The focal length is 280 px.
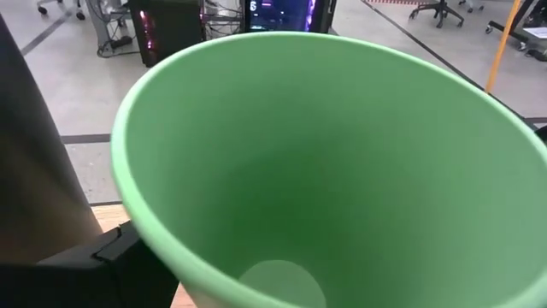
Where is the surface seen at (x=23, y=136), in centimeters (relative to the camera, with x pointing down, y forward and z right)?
(-0.6, 7.6, -7.0)

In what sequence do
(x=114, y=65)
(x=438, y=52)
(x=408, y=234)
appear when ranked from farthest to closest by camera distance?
1. (x=438, y=52)
2. (x=114, y=65)
3. (x=408, y=234)

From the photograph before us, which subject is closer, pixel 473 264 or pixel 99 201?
pixel 473 264

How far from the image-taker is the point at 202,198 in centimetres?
10.2

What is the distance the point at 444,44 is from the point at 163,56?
2.825 metres

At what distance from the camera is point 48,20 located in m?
2.312

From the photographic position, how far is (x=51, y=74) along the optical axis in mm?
1765

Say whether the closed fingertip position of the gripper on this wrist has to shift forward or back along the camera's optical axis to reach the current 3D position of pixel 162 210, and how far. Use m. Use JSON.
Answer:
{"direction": "back", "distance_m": 0.031}

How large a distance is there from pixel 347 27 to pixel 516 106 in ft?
5.674

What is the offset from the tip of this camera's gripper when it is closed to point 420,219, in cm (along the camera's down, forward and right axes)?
(0.2, -1.7, 3.9)

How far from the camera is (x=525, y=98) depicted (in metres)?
2.276

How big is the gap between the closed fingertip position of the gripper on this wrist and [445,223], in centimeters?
4.9

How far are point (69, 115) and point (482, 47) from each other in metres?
3.786

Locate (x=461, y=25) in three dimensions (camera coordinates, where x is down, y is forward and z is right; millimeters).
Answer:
(-1640, 3425, 2332)

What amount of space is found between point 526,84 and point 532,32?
102.3cm

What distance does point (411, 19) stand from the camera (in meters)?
3.422

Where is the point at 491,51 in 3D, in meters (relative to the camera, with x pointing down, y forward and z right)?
(-1.110, 2.904, 2.295)

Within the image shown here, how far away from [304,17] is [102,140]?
1.437m

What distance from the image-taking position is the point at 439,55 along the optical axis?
269.2 centimetres

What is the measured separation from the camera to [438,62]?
2.569 m

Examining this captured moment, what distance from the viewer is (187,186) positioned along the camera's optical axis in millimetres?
93

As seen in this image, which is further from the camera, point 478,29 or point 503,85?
point 478,29

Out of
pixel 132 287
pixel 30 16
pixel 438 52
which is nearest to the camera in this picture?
pixel 132 287

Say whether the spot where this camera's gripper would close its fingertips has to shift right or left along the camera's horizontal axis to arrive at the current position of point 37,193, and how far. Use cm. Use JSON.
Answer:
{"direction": "left", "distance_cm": 8.4}

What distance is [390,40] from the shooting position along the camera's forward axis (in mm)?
2850

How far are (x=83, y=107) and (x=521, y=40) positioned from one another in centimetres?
428.4

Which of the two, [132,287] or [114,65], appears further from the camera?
[114,65]
